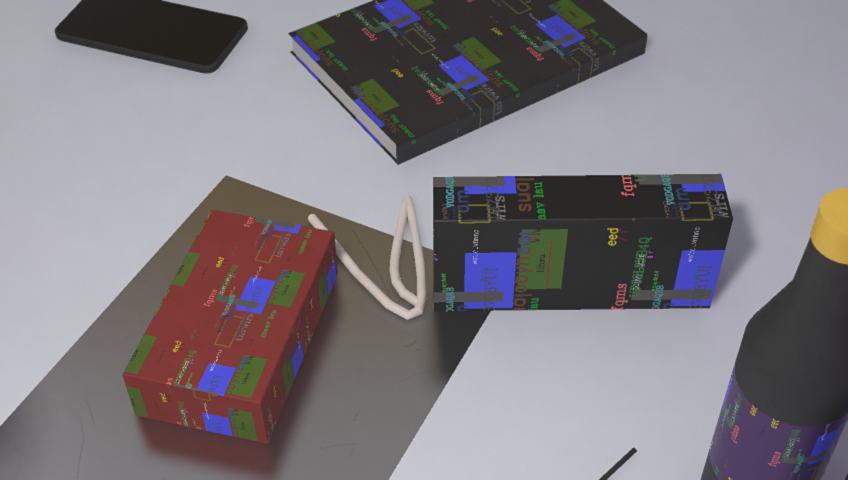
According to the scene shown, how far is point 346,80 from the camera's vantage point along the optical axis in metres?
0.906

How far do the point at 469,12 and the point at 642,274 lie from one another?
1.045 ft

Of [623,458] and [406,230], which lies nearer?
[623,458]

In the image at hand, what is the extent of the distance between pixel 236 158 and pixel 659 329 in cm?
33.3

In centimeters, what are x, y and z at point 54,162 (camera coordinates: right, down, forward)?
(-27.3, -5.7, 87.3)

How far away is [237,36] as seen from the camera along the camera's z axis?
96.6 cm

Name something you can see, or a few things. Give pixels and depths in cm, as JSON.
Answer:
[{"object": "book", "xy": [458, 62], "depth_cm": 92.0}, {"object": "box", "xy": [578, 241], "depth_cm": 72.3}]

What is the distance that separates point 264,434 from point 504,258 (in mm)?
181

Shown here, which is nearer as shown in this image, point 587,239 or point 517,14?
point 587,239

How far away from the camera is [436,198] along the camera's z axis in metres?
0.722

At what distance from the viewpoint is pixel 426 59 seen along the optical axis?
92.3 cm

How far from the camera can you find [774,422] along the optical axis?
574 mm

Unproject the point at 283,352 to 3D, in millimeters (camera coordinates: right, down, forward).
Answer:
(-83, 66, 698)

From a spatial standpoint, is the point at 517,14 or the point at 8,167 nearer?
the point at 8,167

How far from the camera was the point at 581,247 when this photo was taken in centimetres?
72.7

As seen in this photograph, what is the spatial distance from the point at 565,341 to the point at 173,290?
9.76 inches

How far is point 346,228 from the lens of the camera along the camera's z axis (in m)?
0.823

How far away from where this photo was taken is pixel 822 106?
910 millimetres
